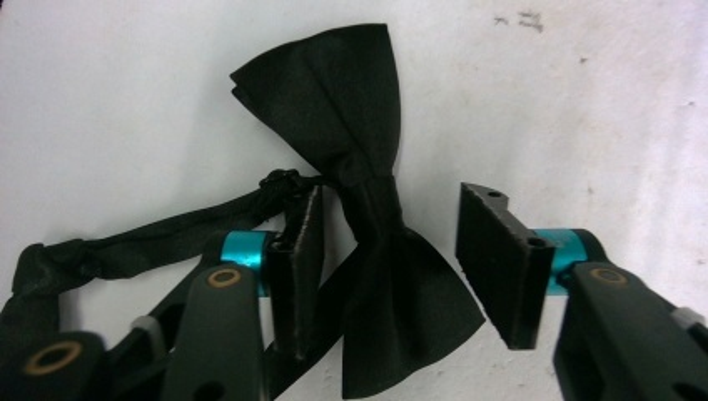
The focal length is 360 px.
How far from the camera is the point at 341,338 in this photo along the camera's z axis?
94 millimetres

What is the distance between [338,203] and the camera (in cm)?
9.9

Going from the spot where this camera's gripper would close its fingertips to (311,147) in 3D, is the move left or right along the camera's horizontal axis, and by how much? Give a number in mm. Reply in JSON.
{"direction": "left", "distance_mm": 20}

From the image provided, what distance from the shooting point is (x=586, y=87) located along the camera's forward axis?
119 millimetres

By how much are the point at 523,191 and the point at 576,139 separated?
0.98 inches

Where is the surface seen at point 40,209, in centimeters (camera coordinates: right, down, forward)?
(-10.1, 0.3, 11.6)

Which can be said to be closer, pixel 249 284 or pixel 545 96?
pixel 249 284

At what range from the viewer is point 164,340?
0.211ft

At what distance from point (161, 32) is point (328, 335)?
10.8cm

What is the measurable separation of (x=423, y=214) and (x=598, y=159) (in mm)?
62

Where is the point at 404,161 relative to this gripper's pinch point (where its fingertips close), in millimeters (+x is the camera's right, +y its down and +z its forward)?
(8, -21, 5)

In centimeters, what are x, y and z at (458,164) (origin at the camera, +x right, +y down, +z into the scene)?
(3.4, -1.2, 11.8)

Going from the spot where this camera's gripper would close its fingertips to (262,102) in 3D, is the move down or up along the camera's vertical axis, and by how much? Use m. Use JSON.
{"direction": "up", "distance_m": 0.034}

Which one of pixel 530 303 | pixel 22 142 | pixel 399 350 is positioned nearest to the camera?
pixel 530 303

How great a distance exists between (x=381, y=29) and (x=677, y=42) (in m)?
0.103

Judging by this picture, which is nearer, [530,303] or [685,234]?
[530,303]

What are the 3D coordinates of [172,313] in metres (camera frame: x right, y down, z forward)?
(-0.034, 0.021, 0.067)

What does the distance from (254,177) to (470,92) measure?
0.074 m

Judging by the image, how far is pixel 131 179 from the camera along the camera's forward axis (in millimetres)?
116

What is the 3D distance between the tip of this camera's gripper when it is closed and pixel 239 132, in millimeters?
55

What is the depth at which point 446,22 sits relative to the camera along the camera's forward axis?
0.389ft

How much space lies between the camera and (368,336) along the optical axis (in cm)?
9.1

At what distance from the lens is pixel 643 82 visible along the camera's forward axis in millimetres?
119

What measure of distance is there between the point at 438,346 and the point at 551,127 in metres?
0.080

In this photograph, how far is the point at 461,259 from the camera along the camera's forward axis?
3.71 inches

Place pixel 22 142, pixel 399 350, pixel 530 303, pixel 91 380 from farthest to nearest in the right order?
pixel 22 142, pixel 399 350, pixel 530 303, pixel 91 380
